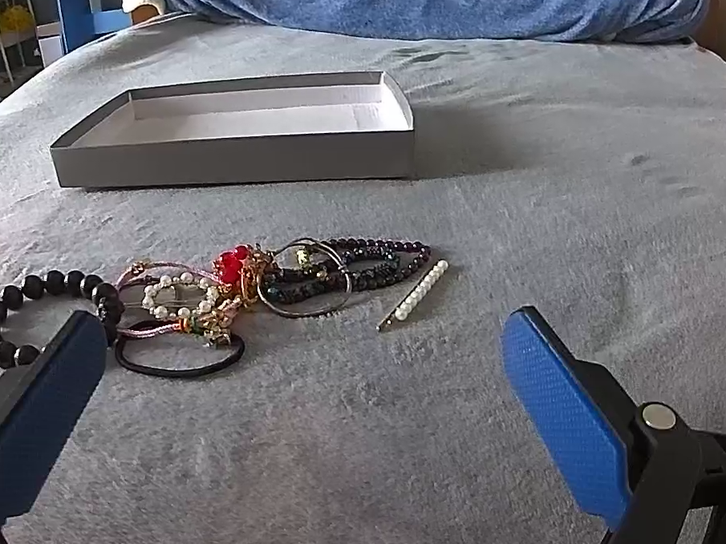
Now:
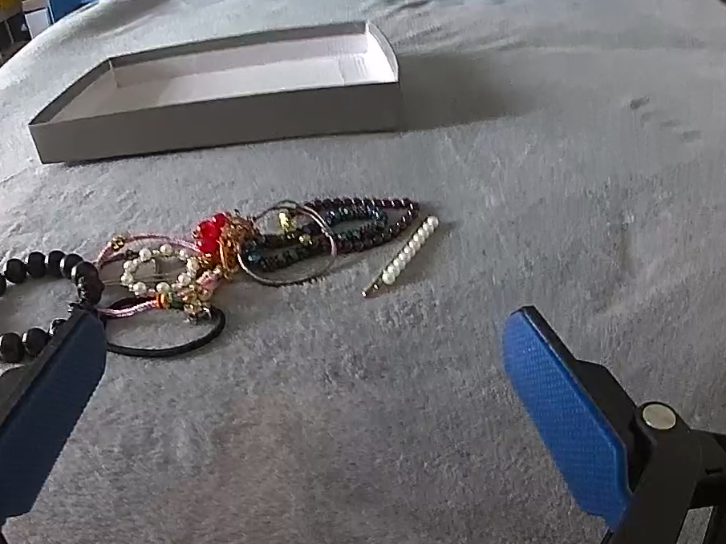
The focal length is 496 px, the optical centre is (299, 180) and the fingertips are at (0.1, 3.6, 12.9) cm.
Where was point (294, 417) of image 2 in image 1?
[310, 438]
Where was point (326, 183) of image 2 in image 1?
[341, 224]
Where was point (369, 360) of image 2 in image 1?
[382, 389]
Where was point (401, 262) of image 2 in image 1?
[413, 300]
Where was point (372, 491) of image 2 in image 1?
[385, 508]
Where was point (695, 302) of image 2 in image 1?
[689, 344]
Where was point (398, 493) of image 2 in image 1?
[409, 511]
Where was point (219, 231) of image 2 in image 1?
[240, 263]
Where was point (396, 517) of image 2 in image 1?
[408, 533]
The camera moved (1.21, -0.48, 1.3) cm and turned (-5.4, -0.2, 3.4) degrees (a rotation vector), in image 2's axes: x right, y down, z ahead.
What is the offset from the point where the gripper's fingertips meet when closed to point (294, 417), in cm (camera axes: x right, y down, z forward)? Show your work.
In image 1: (310, 438)
Lens distortion: too large to triangulate
Depth by eye ≈ 16.5 cm
Right of the camera ≈ -0.2 cm
Down from the camera ≈ 8.6 cm
From the fingertips = (right, down, depth) - fingertips = (-0.2, 8.6, 16.5) - (0.1, 3.6, 12.9) = (-0.3, 5.0, 3.6) cm
Between the fingers? no
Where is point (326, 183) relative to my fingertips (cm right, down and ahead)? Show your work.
In image 1: (341, 224)
Lens distortion: small
Without the rotation = (341, 224) rotated by (5.4, 0.2, -3.4) degrees = (344, 175)
Shift in x = 344 - 326 = 18 px
Pixels from centre = 344 - 299 = 45 px
Depth = (focal length * move right - pixels from centre * move ahead) / shift = (496 * 1.21 - 45 * 1.3) / 18 = (600.16 - 58.5) / 18 = 541.66 / 18 = 30.1 cm
Right of the camera = (x - centre x) * depth / focal length = (326 - 299) * 30.1 / 496 = 1.6 cm
Down from the camera = (y - centre y) * depth / focal length = (183 - 180) * 30.1 / 496 = 0.2 cm
From the fingertips = (right, down, depth) - fingertips = (1.6, 0.2, 30.1) - (0.1, 3.6, 12.9) = (1.5, -3.4, 17.2) cm
Between the fingers? no
